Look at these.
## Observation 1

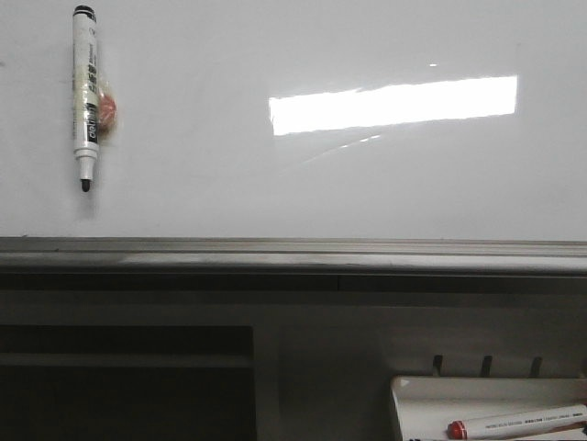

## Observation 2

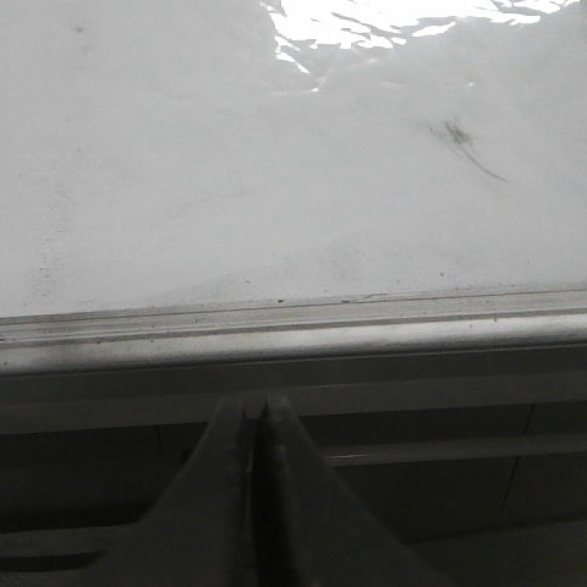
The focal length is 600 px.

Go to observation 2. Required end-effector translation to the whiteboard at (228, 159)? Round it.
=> Left 1 cm, up 3 cm and forward 12 cm
